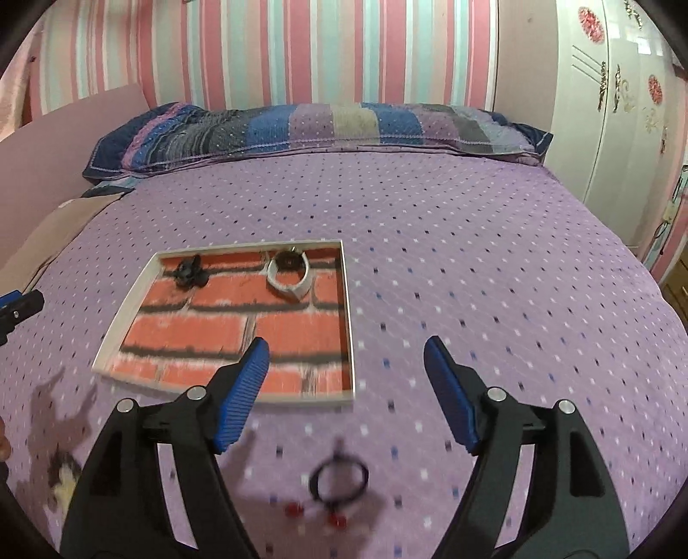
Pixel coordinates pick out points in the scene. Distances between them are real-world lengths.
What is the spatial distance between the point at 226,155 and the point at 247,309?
30.98 inches

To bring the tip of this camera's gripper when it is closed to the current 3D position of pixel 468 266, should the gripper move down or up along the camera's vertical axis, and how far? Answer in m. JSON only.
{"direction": "up", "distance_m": 0.049}

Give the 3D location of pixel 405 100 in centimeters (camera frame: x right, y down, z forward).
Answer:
(36.4, -101.1, 128.7)

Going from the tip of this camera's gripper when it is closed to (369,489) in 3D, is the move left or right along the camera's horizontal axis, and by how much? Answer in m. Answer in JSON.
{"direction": "right", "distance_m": 0.022}

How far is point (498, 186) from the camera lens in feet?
2.215

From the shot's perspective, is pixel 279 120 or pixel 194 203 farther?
pixel 279 120

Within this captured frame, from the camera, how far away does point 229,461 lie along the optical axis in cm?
18.8

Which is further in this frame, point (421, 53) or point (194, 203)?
point (421, 53)

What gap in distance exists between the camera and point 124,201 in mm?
687

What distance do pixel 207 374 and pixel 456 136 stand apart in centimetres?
108.7

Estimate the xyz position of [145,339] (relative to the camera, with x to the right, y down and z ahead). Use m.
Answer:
(-0.275, 0.092, 0.288)

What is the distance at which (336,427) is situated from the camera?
22.4cm

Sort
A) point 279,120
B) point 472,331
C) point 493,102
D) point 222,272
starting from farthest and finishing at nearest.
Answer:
point 493,102
point 279,120
point 222,272
point 472,331

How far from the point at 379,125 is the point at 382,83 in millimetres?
664

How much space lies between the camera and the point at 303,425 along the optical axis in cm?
22.4

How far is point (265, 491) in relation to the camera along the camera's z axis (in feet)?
0.552

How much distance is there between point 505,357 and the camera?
10.61 inches

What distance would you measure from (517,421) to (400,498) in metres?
0.184

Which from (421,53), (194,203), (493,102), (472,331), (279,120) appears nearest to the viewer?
(472,331)

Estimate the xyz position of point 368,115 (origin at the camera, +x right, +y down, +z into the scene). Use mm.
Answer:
(95, -595, 871)

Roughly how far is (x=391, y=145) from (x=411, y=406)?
2.901 ft

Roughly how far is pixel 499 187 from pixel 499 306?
1.706 feet

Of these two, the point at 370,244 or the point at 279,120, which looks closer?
the point at 370,244

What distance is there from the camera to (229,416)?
69 mm

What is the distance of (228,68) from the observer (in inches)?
44.00

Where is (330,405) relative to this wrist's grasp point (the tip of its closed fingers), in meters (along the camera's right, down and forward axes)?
(-0.014, 0.094, 0.112)

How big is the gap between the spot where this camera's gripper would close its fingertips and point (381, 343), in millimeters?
181
